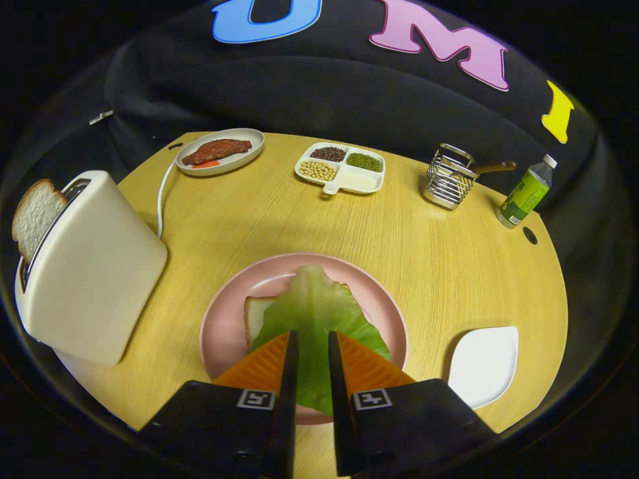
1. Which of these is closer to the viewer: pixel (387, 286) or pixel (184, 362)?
Pixel (184, 362).
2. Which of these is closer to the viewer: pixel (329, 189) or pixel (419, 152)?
Pixel (329, 189).
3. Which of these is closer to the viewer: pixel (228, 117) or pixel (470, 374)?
Pixel (470, 374).
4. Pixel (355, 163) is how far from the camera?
Approx. 0.404m.
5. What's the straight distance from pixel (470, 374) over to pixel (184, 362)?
Approx. 0.342m.
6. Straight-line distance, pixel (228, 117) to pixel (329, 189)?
Approx. 0.473m.
